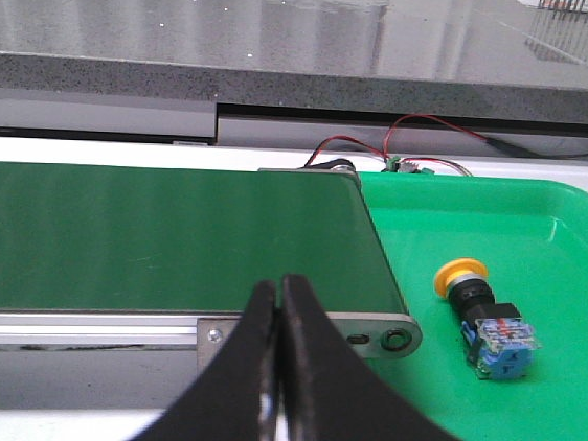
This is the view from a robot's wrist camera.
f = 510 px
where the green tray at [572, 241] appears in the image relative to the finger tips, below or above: above
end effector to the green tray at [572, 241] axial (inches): 12
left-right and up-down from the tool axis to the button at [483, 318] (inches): right: 5 / down: 5
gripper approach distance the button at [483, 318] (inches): 7
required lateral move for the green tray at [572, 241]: right
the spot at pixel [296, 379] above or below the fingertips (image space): below
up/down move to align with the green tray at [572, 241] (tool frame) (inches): down: 5
